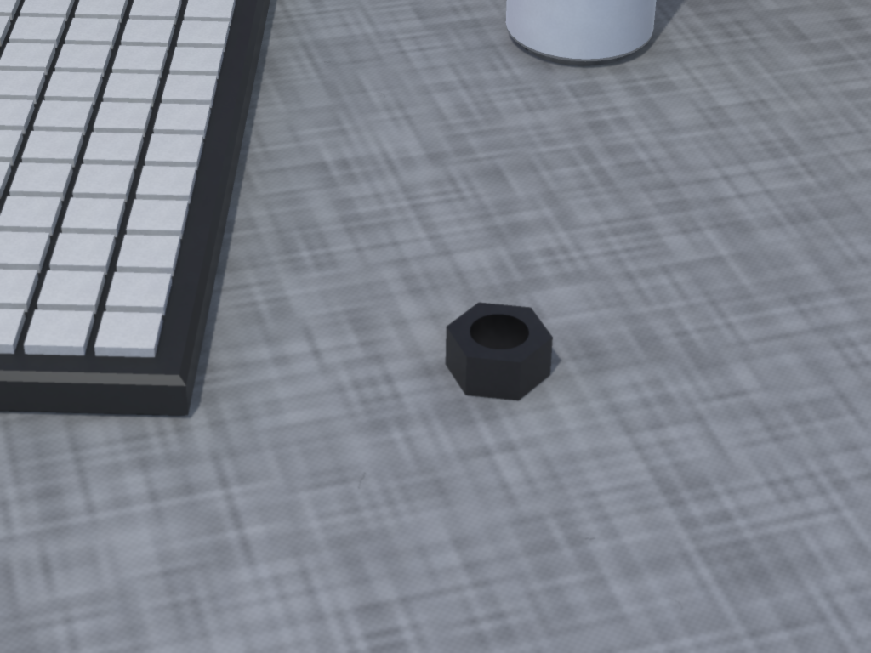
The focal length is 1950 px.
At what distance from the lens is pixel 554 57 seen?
26.85 inches

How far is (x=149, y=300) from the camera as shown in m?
0.540

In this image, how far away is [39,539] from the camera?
486 mm

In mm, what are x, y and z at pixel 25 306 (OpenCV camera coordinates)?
(-113, -6, 538)

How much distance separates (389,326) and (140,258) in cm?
7.4

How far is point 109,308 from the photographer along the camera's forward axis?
538 mm

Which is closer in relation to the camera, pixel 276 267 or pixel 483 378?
pixel 483 378

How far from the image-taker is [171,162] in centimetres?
59.9

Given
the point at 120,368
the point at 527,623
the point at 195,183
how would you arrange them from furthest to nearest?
the point at 195,183 > the point at 120,368 > the point at 527,623

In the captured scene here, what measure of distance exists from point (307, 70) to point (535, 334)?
0.611 ft

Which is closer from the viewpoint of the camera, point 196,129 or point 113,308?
point 113,308

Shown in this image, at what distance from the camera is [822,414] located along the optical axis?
531 millimetres

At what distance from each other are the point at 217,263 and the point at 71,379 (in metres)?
0.076

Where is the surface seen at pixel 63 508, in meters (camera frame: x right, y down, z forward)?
(-0.095, 0.046, 0.495)

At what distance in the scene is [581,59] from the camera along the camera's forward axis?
2.231 ft

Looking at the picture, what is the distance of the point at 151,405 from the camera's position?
0.522 m

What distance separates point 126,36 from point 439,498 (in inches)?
9.47

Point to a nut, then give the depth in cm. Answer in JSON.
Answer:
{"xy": [498, 351], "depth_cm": 52.9}
